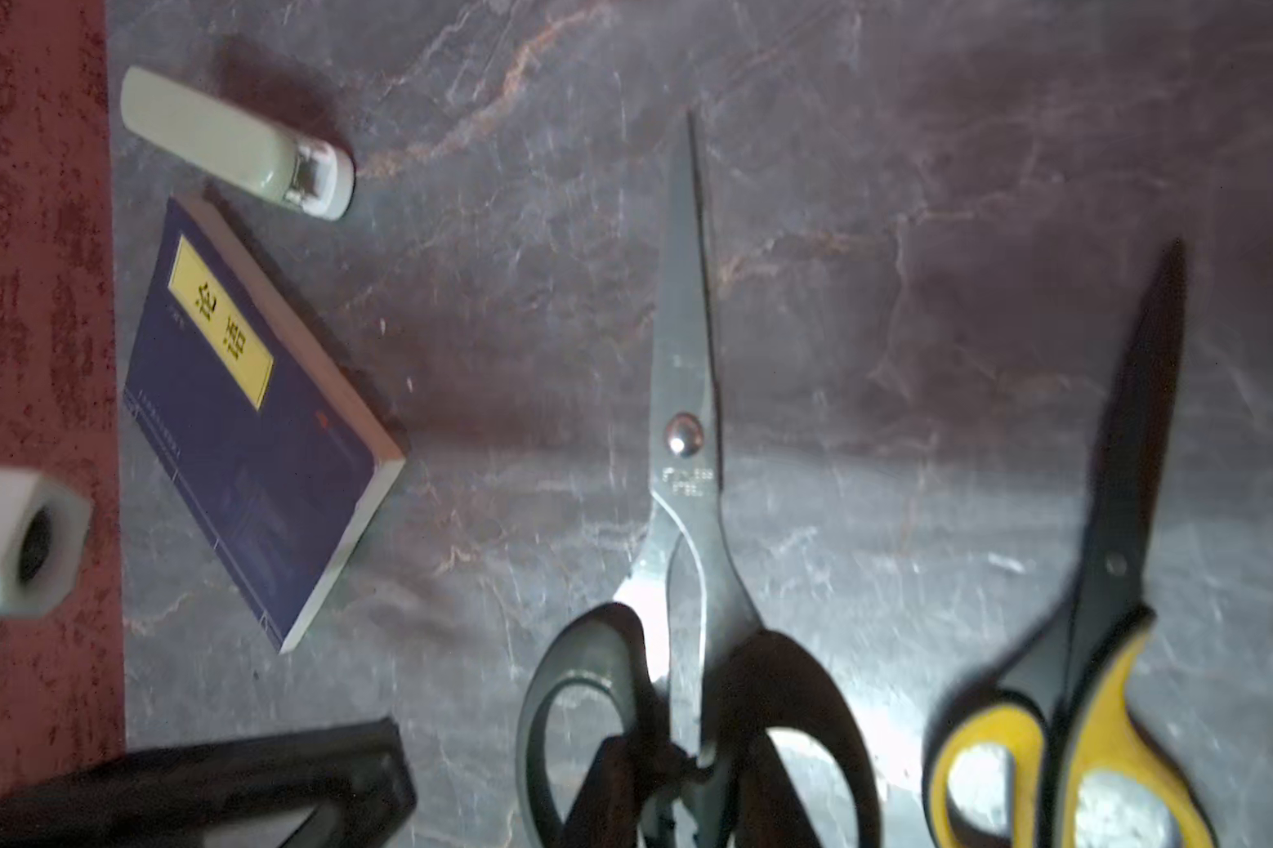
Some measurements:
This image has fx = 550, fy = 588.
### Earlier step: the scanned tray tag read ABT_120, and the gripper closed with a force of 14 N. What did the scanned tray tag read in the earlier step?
The tray tag read ABT_120.

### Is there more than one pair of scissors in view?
Yes, there are two.

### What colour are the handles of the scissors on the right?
The handles are yellow and black.

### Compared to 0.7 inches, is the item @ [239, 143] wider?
Yes.

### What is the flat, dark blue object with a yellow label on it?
It is a book.

